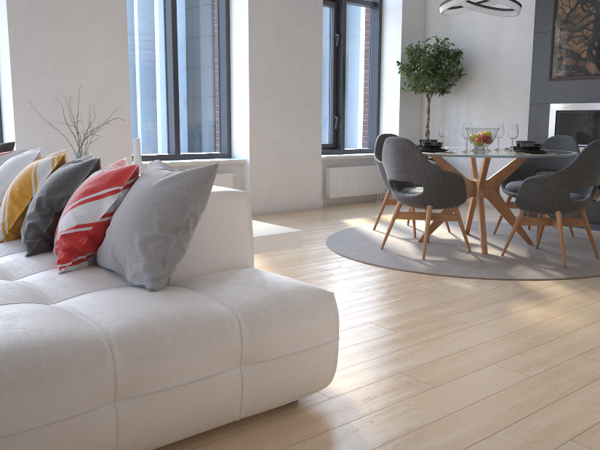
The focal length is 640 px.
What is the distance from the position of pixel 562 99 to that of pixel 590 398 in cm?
492

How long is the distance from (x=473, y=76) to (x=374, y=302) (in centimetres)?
500

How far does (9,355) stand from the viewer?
1.62 m

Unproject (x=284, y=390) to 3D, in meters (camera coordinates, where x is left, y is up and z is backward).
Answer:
(0.05, -0.55, -2.16)

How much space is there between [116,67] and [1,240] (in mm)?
3132

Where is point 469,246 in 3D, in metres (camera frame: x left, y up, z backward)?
(-1.31, -0.17, -4.96)

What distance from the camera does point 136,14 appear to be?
6.30 meters

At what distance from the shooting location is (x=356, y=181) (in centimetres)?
786

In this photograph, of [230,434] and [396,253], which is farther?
[396,253]

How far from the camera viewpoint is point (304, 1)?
6.97m

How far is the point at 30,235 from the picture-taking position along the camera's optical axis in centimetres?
275

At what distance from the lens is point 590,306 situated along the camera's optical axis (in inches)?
139

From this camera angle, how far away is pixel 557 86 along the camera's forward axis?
659cm

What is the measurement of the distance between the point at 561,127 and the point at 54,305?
231 inches

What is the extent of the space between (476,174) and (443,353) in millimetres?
2875

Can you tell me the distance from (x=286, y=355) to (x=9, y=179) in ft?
6.64

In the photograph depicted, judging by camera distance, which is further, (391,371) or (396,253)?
(396,253)

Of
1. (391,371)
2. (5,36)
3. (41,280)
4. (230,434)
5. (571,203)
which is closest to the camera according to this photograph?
(230,434)

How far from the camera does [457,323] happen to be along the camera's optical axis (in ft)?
10.6

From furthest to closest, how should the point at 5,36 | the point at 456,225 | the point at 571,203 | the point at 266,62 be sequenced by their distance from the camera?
the point at 266,62, the point at 456,225, the point at 5,36, the point at 571,203

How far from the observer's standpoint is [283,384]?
2142 millimetres

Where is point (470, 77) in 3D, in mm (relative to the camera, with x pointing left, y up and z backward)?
(-2069, 1794, -7782)

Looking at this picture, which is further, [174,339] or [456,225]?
[456,225]
